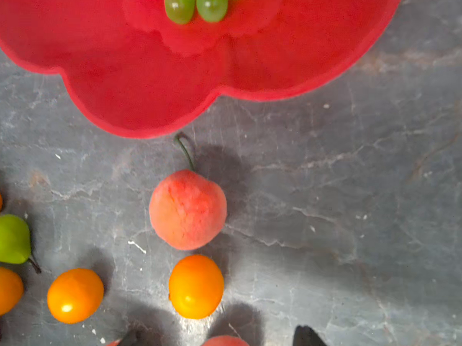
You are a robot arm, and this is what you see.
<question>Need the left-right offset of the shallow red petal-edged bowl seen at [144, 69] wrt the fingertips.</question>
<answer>left 4.7 cm</answer>
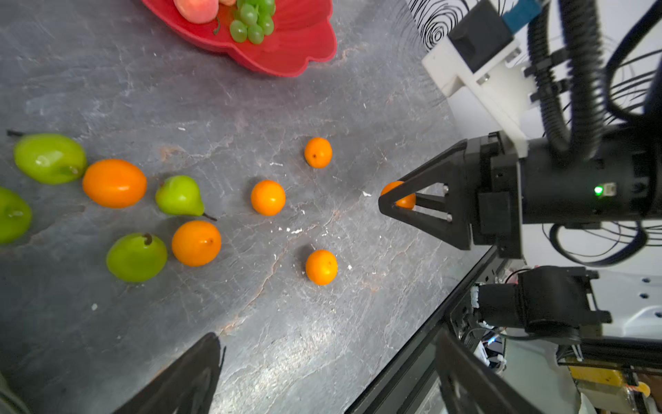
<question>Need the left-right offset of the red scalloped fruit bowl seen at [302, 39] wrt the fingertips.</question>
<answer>left 3.4 cm</answer>
